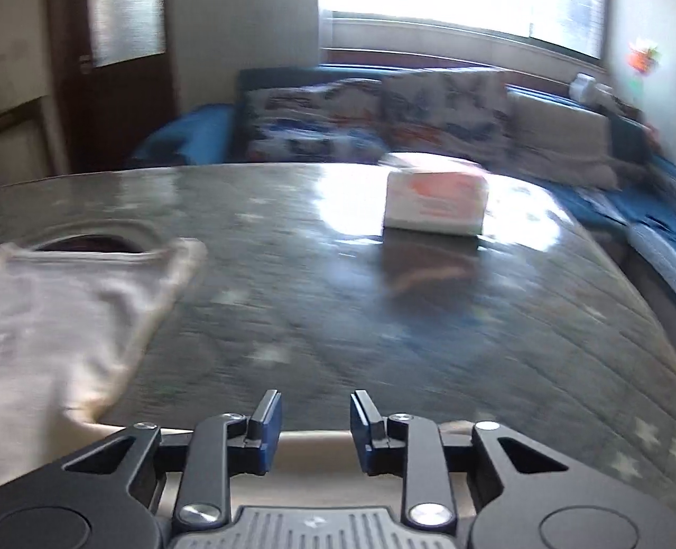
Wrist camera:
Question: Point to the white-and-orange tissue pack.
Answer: (x=436, y=199)

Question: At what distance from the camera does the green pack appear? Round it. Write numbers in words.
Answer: Can't see any green pack

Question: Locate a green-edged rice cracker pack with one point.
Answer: Not in view

